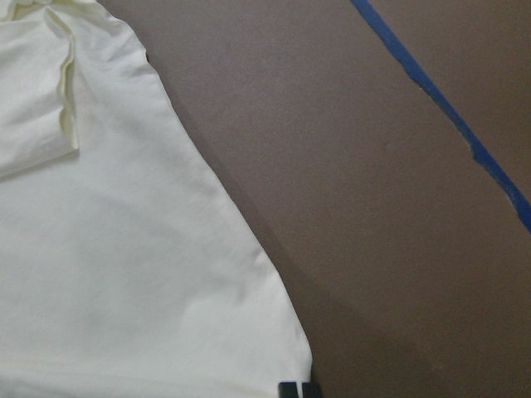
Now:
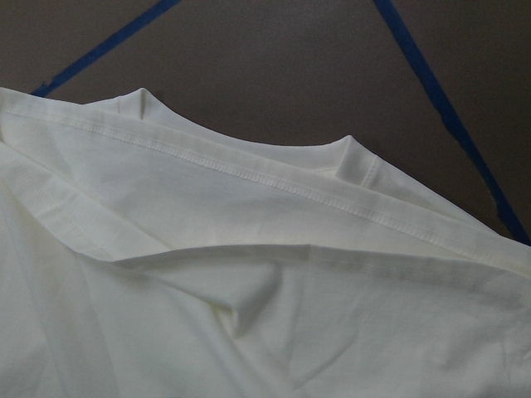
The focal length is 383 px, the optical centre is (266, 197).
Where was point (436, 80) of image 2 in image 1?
[394, 37]
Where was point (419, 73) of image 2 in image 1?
[377, 31]
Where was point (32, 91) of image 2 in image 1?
out of view
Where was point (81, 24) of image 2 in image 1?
out of view
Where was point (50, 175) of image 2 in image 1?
out of view
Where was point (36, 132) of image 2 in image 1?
out of view
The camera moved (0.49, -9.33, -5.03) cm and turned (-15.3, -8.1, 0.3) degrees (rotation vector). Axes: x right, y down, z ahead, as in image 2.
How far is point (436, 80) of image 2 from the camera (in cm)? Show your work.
Match in image 1: (394, 37)
Lens distortion: small
Without the rotation = (394, 37) rotated by (15.3, 8.1, -0.3) degrees = (486, -121)
Disparity in y = -121 − 80 = -201 px
Pixels from centre = -121 − 197 = -318 px
Depth = (focal length × move down − pixels from centre × move ahead) / disparity = (383 × (-9.33) − (-318) × (-5.03)) / (-201) = (-3573.39 − 1599.54) / (-201) = -5172.93 / (-201) = 25.7 cm
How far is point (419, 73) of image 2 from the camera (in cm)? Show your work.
Match in image 1: (377, 31)
Lens distortion: small
Without the rotation = (377, 31) rotated by (15.3, 8.1, -0.3) degrees = (465, -127)
Disparity in y = -127 − 73 = -200 px
Pixels from centre = -127 − 197 = -324 px
Depth = (focal length × move down − pixels from centre × move ahead) / disparity = (383 × (-9.33) − (-324) × (-5.03)) / (-200) = (-3573.39 − 1629.72) / (-200) = -5203.11 / (-200) = 26.0 cm
